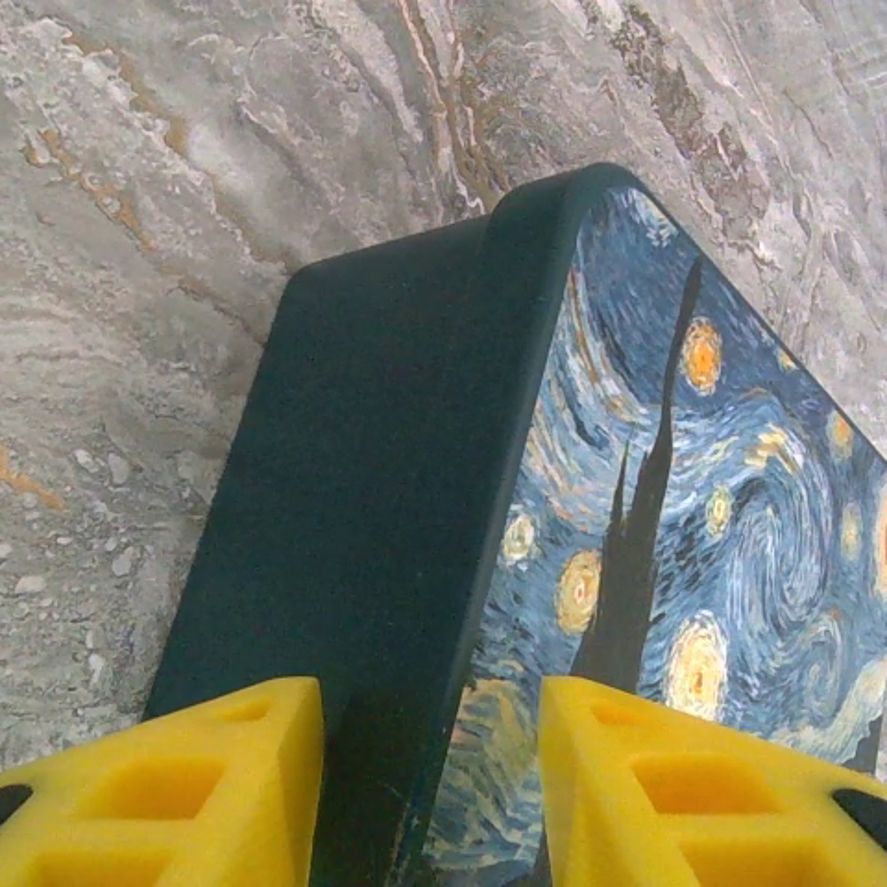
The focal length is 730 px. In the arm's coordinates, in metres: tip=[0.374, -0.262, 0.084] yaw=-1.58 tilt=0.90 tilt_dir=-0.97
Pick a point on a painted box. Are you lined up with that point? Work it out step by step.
Painted box: pixel (374, 479)
Where the gripper would land, going straight down: (421, 712)
Offset right in the image ~ 0.005 m (as if seen from straight overhead; perspective puts the point's pixel left of the landing spot)
Offset up in the image ~ 0.029 m
Image right, in the arm's axes = (cos(yaw), sin(yaw)) = (cos(-1.58), sin(-1.58)) = (-0.009, -1.000)
Image up, in the arm's axes = (-sin(yaw), cos(yaw)) = (1.000, -0.009)
Move = offset right * image right + offset up * image up = 0.005 * (-0.009, -1.000) + 0.029 * (1.000, -0.009) = (0.029, -0.005) m
Target = tip + move = (0.374, -0.262) + (0.029, -0.005) = (0.403, -0.267) m
Distance to move = sqrt(0.029**2 + (-0.005)**2) = 0.029 m
Lined up (within 0.02 m)? 0.029 >= 0.02, so no
